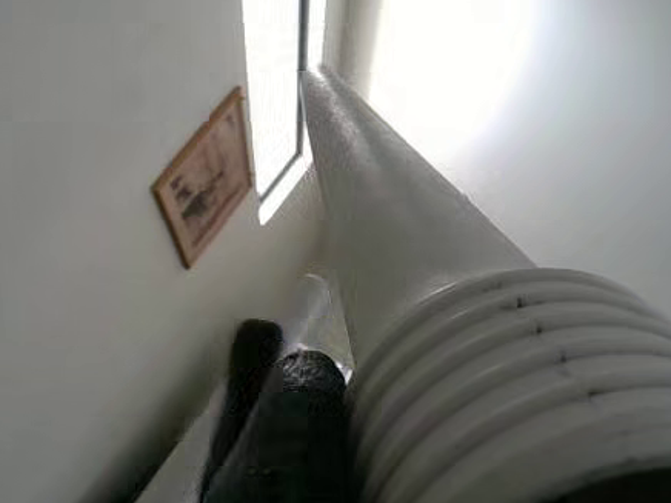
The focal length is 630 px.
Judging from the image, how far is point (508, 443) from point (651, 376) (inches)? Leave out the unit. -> 0.9
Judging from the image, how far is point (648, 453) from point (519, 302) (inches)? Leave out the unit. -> 0.8
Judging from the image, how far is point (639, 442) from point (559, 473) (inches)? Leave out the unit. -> 0.4
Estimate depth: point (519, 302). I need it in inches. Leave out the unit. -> 3.0
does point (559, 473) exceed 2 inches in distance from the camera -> yes
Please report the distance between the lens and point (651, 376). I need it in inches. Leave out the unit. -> 3.0
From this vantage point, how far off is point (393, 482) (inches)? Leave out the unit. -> 2.6
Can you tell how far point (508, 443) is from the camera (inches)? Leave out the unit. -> 2.7
